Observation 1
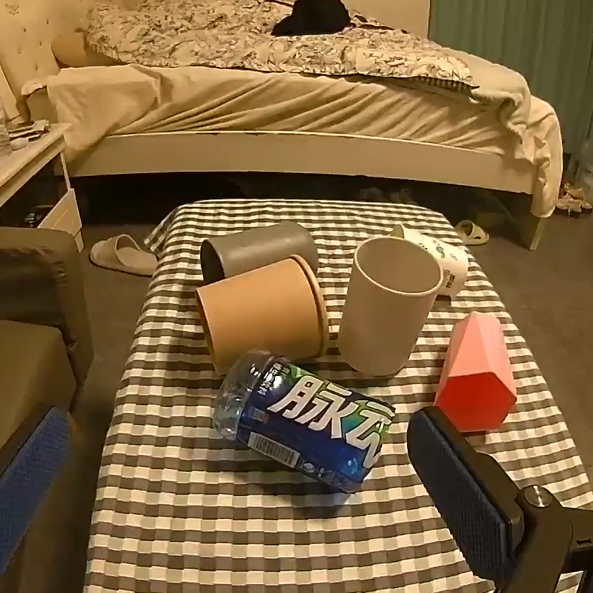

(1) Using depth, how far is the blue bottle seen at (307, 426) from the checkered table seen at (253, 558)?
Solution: ~9.4 cm
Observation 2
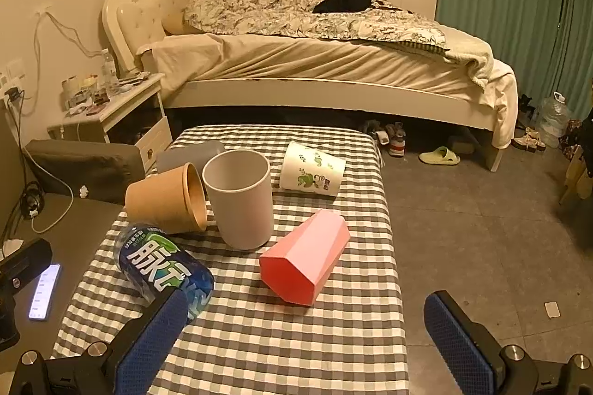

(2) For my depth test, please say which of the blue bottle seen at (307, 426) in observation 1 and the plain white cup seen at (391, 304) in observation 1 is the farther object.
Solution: the plain white cup
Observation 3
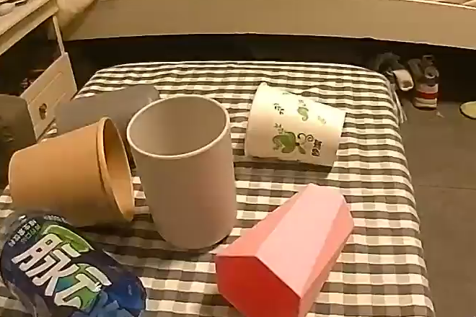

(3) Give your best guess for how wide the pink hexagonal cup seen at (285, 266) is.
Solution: ~5.9 cm
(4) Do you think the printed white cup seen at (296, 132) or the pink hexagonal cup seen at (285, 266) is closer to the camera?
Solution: the pink hexagonal cup
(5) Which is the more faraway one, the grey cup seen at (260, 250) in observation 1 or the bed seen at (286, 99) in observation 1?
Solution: the bed
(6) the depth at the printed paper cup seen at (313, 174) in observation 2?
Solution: ~37.2 cm
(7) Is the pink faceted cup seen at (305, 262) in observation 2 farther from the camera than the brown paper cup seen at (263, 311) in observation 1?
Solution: no
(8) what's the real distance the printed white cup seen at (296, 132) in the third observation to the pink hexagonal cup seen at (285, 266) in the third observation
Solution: ~15.5 cm
